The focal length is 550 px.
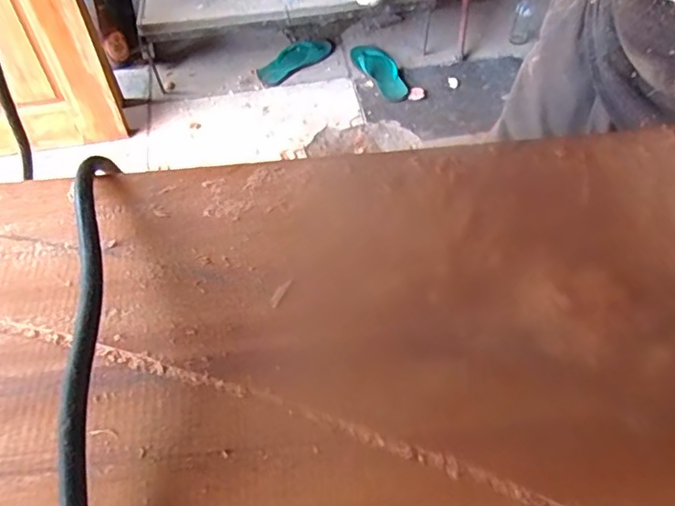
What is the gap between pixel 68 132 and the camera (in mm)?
1424

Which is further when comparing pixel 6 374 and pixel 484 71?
pixel 484 71

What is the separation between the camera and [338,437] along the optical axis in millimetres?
194

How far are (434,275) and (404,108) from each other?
1404 mm

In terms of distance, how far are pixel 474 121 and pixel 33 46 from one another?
3.798 ft

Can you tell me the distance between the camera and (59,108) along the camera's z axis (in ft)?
4.57

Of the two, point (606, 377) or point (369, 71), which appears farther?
point (369, 71)

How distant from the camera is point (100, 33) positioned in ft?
5.04

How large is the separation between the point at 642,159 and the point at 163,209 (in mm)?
226

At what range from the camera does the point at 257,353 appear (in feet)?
0.69

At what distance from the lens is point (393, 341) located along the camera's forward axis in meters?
0.21

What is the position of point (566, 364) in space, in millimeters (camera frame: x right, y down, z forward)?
(85, 41, 205)

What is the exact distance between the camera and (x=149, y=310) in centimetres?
22.0

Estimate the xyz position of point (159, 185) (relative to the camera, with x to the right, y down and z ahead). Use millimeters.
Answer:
(-83, -32, 256)

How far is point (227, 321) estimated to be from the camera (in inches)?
8.55

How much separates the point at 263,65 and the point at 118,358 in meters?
1.60

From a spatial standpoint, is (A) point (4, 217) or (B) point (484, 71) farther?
(B) point (484, 71)

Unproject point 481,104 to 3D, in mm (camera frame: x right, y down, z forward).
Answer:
(417, -430, 1564)

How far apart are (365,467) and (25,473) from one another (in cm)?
11.4

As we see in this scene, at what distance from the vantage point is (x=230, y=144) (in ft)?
4.94

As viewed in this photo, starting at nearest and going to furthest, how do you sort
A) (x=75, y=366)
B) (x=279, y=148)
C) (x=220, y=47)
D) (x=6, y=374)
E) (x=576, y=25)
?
1. (x=75, y=366)
2. (x=6, y=374)
3. (x=576, y=25)
4. (x=279, y=148)
5. (x=220, y=47)

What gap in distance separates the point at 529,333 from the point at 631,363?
0.04 meters

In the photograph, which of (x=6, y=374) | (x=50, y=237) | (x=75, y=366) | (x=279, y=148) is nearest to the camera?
(x=75, y=366)
